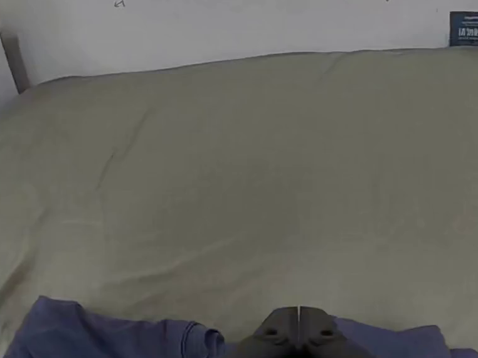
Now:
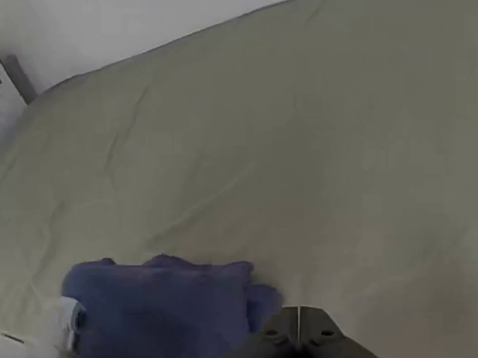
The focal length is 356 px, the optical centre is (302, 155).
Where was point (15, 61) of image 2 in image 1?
[16, 44]
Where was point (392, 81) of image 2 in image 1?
[396, 163]
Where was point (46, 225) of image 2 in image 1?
[26, 231]
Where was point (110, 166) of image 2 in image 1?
[101, 186]
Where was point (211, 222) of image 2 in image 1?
[205, 272]
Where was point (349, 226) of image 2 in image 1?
[344, 302]
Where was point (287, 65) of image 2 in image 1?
[294, 123]
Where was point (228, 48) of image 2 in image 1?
[235, 89]
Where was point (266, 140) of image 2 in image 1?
[268, 198]
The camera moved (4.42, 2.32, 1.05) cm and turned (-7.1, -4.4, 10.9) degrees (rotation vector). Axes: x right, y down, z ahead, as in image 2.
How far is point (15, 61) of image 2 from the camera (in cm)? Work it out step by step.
In image 1: (16, 44)
Lens distortion: too large to triangulate
Depth by eye ≈ 129.1 cm
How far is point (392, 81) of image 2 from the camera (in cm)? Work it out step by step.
In image 1: (396, 163)
Lens distortion: small
Corrected for the turn = (396, 163) rotated by (7.1, 4.4, -10.9) degrees = (422, 97)
Shift in x = 422 − 392 = 30 px
Pixels from centre = 422 − 302 = 120 px
Depth = (focal length × move right − pixels from centre × move ahead) / shift = (356 × 4.42 − 120 × 1.05) / 30 = (1573.52 − 126) / 30 = 1447.52 / 30 = 48.3 cm
